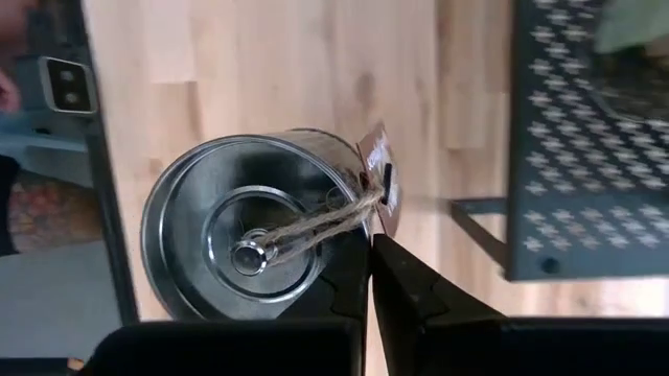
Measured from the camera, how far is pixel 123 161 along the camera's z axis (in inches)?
13.02

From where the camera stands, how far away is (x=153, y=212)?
0.116 metres

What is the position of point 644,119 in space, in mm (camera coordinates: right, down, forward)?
(161, -36, 178)

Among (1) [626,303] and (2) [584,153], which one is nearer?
(2) [584,153]

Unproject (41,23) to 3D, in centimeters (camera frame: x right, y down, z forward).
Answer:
(-24.6, -13.5, 27.6)

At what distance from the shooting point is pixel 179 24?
306 millimetres

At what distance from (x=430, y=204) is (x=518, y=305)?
0.141 meters

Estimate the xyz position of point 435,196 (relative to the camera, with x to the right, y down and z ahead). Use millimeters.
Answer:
(90, 9, 324)

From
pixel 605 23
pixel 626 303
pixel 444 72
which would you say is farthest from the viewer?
pixel 626 303

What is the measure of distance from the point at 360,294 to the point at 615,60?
0.194 m

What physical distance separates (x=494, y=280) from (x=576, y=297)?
0.085 metres

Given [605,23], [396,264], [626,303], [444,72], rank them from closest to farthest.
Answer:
1. [396,264]
2. [605,23]
3. [444,72]
4. [626,303]

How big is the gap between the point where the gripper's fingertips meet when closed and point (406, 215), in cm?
22.6

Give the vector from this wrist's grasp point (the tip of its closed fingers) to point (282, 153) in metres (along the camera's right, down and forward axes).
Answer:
(-0.030, -0.030, 0.007)

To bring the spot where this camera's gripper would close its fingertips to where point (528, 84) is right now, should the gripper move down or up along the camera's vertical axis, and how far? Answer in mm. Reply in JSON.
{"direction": "up", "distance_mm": 73}

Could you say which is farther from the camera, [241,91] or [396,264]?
[241,91]

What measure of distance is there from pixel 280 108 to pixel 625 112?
0.824 ft

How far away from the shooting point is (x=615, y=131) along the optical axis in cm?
17.9

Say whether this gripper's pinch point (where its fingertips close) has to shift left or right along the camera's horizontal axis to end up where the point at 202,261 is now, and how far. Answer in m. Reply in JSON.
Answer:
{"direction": "left", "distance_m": 0.060}

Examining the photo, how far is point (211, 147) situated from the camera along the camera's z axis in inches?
4.52

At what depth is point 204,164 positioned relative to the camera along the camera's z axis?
117 mm

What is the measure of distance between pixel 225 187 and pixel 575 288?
0.366m

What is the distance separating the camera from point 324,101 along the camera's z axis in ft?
1.030

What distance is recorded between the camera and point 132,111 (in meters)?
0.322

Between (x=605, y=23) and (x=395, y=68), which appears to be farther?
(x=395, y=68)

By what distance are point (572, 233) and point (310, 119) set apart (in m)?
0.222

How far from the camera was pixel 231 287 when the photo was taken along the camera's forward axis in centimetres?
12.0
